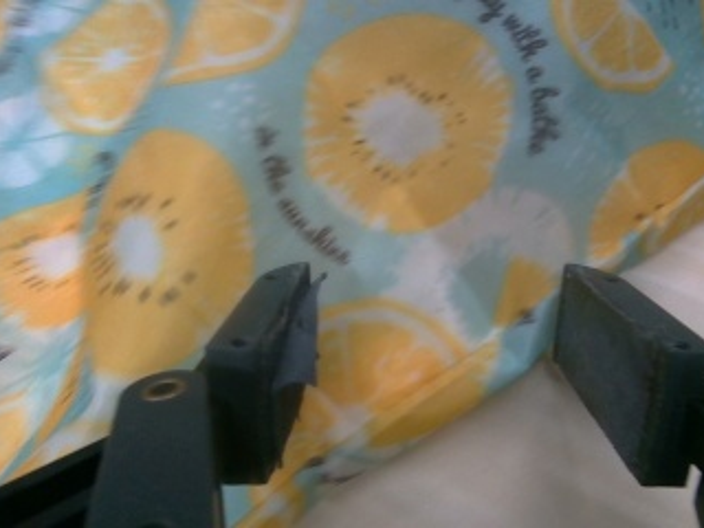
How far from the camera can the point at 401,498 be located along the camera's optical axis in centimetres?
10.7

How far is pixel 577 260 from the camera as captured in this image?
10.6 cm

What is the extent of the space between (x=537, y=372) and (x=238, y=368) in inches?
2.51

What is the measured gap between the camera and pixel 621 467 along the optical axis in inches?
4.23

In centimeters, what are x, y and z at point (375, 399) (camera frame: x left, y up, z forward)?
(-0.5, -2.8, 9.9)

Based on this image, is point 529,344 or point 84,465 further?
point 529,344

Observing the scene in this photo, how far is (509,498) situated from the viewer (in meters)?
0.109

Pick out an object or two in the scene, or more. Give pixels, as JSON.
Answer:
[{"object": "fabric", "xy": [388, 122]}]

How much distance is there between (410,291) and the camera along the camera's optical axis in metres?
0.105

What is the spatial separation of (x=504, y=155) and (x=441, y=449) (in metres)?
0.071

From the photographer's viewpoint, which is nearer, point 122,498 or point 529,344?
point 122,498

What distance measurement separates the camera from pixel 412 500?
0.113 m

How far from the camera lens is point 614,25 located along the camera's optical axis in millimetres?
114

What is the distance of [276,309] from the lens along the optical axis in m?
0.079

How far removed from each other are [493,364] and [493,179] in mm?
45

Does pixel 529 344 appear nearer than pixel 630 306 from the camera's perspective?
No

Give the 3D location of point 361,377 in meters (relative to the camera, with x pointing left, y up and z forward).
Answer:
(-0.002, -0.024, 0.101)

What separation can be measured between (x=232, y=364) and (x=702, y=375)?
2.62 inches
